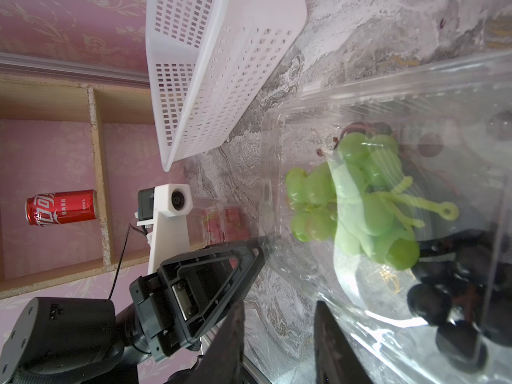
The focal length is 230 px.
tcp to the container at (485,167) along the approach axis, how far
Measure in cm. 5.7 cm
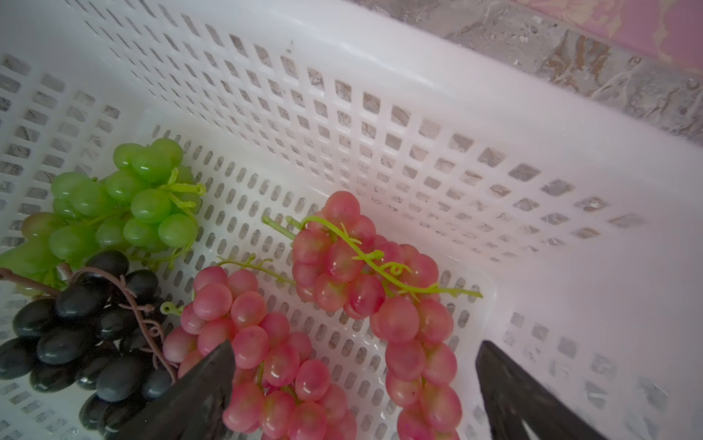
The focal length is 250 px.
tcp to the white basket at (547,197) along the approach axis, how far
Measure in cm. 1.2 cm
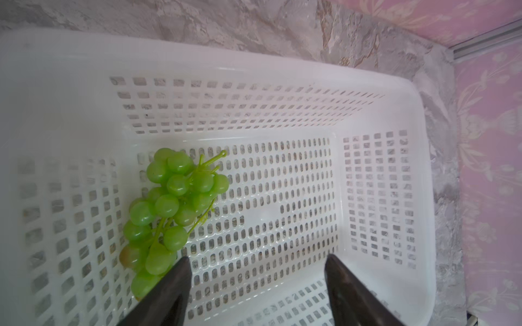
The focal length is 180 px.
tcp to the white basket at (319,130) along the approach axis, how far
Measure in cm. 20.2 cm
